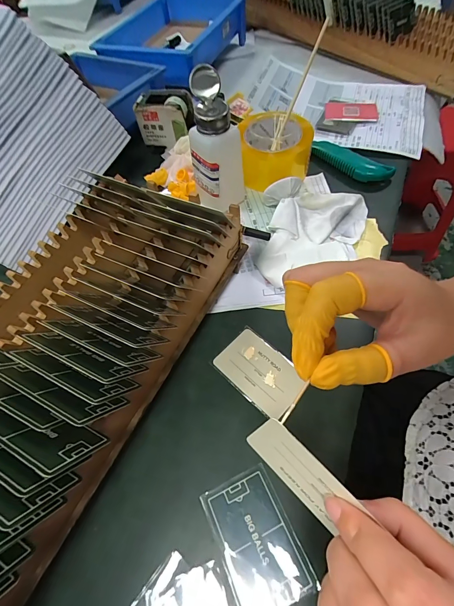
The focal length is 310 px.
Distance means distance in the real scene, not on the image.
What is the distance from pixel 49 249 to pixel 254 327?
0.754ft

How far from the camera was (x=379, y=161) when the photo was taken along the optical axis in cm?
44.2

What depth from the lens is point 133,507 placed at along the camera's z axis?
0.829 ft

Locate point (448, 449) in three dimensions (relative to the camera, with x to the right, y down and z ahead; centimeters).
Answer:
(23.3, 15.4, 32.1)

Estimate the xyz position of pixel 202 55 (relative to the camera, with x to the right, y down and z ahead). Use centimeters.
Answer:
(-4.9, -48.6, 60.0)

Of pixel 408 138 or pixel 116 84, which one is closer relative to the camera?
pixel 408 138

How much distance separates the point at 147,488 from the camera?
0.258 m

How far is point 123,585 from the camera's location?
229mm

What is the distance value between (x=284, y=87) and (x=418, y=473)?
0.604 metres

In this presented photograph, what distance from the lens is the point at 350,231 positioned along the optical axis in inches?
15.34

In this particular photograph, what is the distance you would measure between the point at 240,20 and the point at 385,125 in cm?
41.2

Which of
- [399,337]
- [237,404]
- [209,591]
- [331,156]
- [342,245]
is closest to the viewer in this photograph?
[399,337]

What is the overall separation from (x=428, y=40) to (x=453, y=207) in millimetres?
781

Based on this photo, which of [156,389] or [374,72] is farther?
[374,72]

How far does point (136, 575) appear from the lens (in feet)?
0.758

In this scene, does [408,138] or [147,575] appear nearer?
[147,575]

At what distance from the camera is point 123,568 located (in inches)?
9.19

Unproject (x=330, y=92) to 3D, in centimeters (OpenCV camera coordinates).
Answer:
(19.5, -39.6, 57.6)

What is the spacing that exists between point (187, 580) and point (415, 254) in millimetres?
1335

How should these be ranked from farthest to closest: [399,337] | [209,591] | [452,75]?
[452,75] > [209,591] > [399,337]

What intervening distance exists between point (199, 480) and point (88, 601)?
0.110m

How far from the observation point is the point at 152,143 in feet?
1.608

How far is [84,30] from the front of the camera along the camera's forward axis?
825 millimetres
